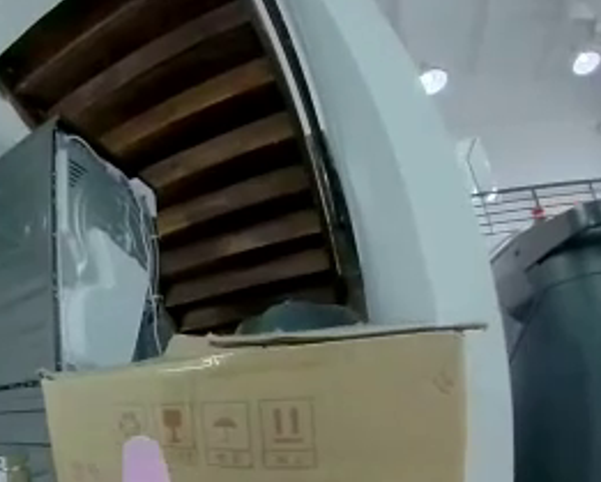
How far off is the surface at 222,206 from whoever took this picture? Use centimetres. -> 196.2 centimetres
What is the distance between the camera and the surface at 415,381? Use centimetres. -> 30.1 centimetres
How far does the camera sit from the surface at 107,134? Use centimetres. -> 172.8 centimetres
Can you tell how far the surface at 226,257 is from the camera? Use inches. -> 83.1 inches
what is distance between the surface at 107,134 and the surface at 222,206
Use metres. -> 0.736 metres
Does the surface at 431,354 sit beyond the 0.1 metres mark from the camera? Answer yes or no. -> Yes
